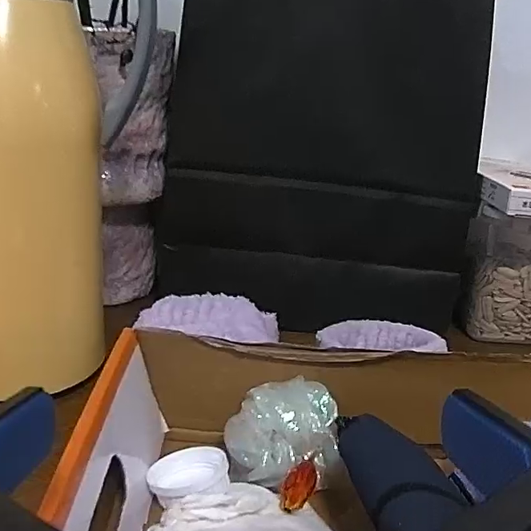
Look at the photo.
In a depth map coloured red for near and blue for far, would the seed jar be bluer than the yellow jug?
Yes.
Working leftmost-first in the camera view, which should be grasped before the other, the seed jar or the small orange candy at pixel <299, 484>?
The small orange candy.
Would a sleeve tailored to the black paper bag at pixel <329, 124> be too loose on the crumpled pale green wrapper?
Yes.
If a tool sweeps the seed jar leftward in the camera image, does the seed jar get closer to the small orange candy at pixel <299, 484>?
Yes.
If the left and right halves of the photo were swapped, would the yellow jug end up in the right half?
Yes.
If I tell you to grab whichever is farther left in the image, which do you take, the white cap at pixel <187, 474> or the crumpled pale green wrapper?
The white cap.
